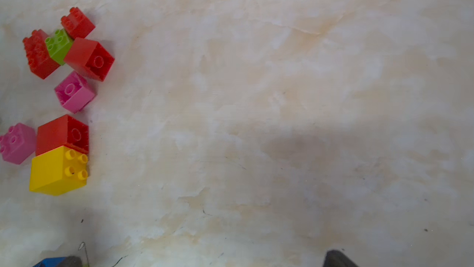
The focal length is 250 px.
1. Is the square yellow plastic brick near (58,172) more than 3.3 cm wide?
Yes
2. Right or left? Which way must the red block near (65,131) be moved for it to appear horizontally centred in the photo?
Right
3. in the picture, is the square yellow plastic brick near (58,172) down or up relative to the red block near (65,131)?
Down
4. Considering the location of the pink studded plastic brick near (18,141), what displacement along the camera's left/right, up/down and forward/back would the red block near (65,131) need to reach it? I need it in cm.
7.1 cm to the left, 1.2 cm down, 3.2 cm forward
